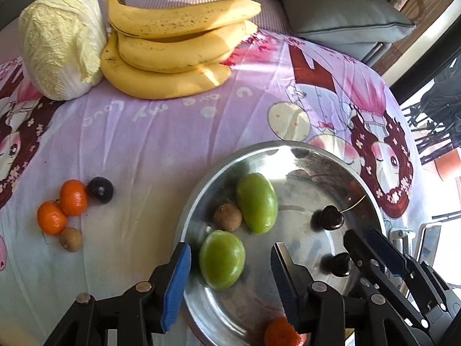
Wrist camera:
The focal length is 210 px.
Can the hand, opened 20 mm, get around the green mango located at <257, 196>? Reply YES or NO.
NO
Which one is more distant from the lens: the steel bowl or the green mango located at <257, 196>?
steel bowl
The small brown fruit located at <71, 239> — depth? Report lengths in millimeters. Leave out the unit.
154
